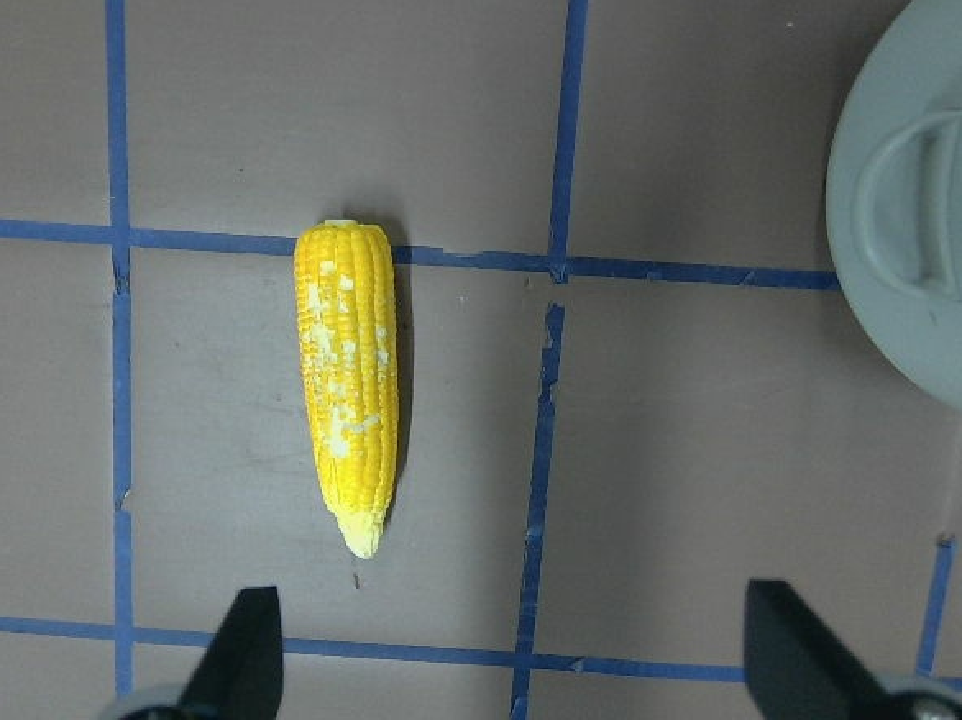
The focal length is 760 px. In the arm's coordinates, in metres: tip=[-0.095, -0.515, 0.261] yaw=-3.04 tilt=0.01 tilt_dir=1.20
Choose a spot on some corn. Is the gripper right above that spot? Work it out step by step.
Corn: at (342, 256)
Spot straight below the gripper: (476, 372)
Gap right in the picture ≈ -0.064 m
Gap up in the picture ≈ 0.068 m
Picture right, in the arm's axes = (cos(yaw), sin(yaw)) = (cos(-3.04), sin(-3.04)) = (-0.995, -0.101)
Picture up, in the arm's axes = (-sin(yaw), cos(yaw)) = (0.101, -0.995)
Move = gap right × picture right + gap up × picture up = -0.064 × (-0.995, -0.101) + 0.068 × (0.101, -0.995) = (0.071, -0.061) m
New position = tip + move = (-0.095, -0.515) + (0.071, -0.061) = (-0.024, -0.576) m
Distance to move = √(0.071² + (-0.061)²) = 0.094 m
Lined up (within 0.02 m)? 0.094 ≥ 0.02, so no
